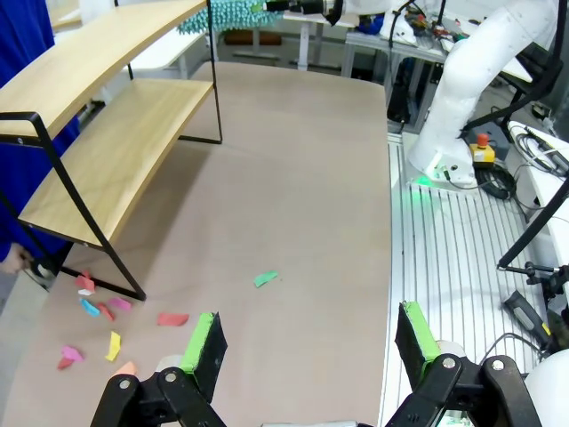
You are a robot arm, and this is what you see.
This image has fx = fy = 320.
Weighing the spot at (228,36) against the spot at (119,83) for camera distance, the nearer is the spot at (119,83).
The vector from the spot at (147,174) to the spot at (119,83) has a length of 112.9 centimetres.
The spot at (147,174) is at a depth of 44.1 centimetres.
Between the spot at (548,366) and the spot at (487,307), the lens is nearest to the spot at (548,366).
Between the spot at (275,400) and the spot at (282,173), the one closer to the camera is the spot at (275,400).
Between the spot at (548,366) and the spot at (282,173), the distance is 59.2 centimetres.
